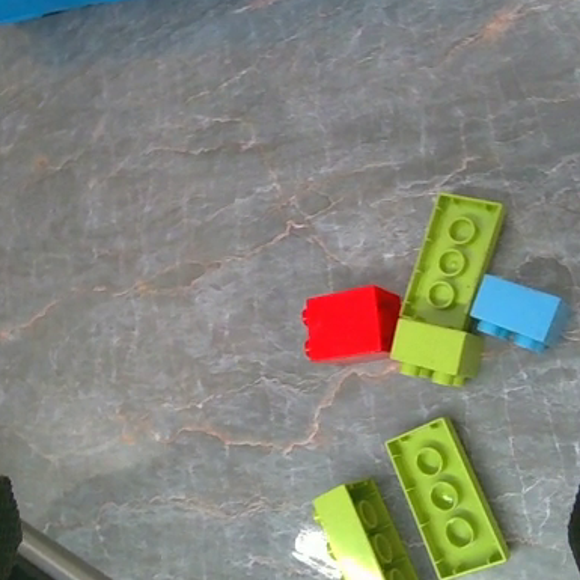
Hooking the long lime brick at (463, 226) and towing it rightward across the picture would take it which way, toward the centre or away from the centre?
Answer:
away from the centre
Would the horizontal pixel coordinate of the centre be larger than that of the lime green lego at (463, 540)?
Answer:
no
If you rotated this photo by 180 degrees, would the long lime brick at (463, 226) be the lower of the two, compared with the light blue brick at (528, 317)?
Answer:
yes
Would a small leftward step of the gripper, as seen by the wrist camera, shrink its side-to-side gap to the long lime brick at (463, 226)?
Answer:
no
